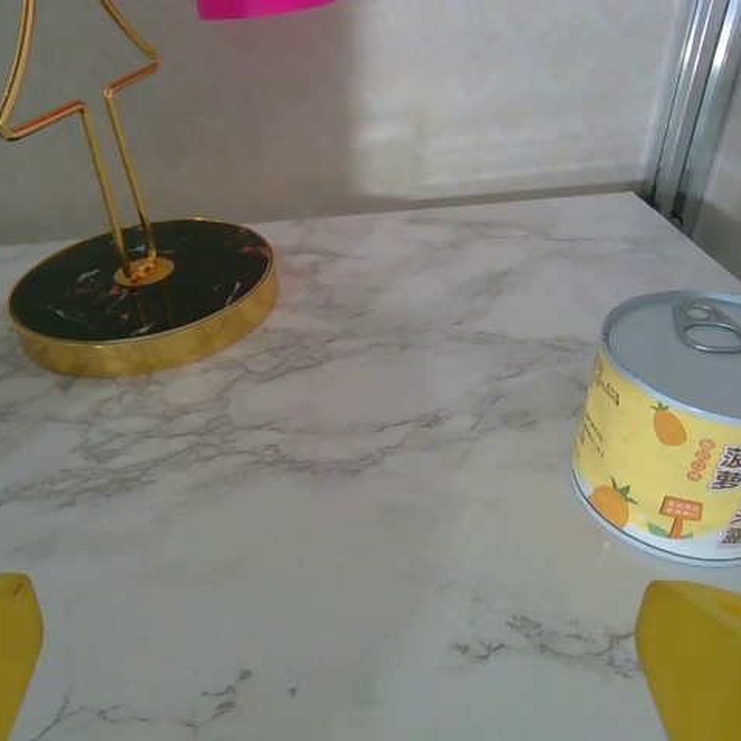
find the forward offset of the yellow-labelled can from the fingertips along the gripper's pointing direction
[inches] Reply in plain English.
It's 3.2 inches.
Is the yellow-labelled can on the gripper's right or left side? Reply in plain English.
Confirmed: right.
